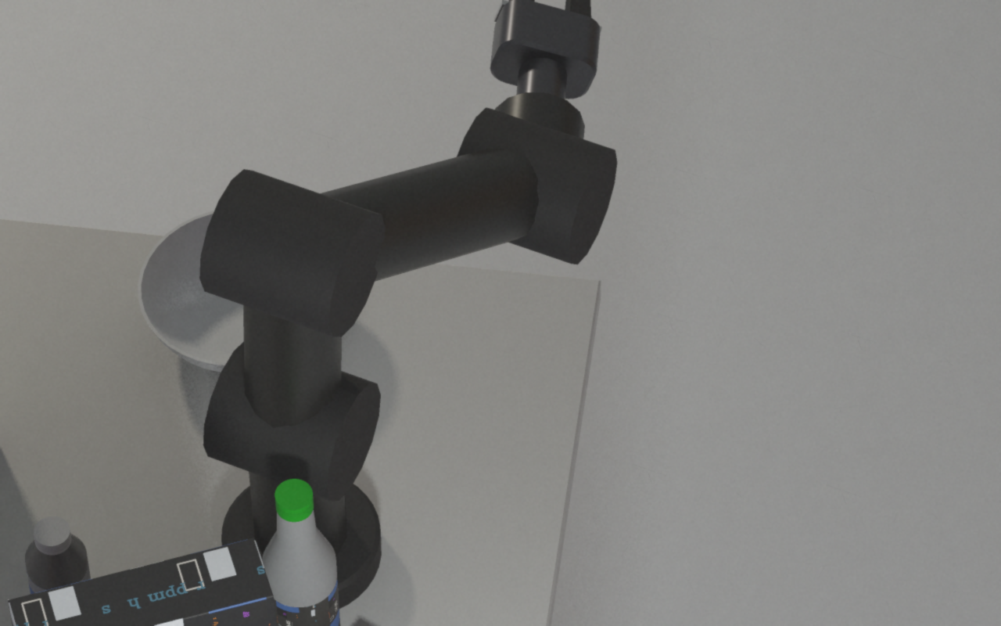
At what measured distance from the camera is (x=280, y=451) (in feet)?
10.787

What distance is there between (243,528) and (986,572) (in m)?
1.093

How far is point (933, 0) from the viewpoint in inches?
187.66

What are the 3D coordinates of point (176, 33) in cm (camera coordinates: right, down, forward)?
(-37.5, -32.4, 474.1)

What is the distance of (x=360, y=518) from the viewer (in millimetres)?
3467

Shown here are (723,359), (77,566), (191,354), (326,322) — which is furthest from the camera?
(723,359)

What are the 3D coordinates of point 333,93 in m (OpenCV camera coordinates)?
(-0.191, -0.251, 4.683)

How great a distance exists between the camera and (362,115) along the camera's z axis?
15.299 ft

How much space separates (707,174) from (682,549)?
0.513 metres

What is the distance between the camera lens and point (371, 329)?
3635mm

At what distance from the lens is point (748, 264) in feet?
14.853

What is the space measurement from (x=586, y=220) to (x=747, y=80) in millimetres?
1333

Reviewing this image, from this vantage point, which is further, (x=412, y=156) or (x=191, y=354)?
(x=412, y=156)

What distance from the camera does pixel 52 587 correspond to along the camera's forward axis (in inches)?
132.85

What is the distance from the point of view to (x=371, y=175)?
4608 mm

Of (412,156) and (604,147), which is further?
(412,156)

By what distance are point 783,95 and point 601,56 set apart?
0.707ft

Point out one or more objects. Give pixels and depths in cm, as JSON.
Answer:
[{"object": "bottle", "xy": [301, 562], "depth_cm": 328.3}]
